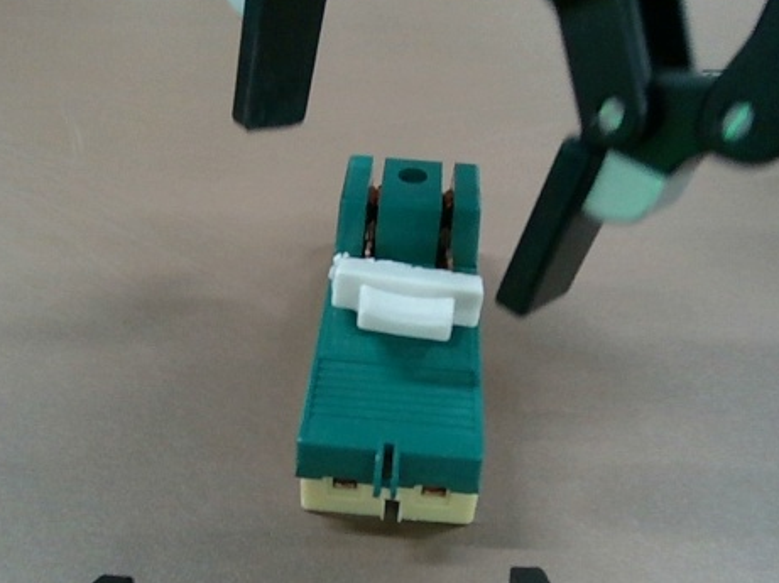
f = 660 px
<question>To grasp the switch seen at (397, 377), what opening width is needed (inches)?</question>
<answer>1.6 inches</answer>
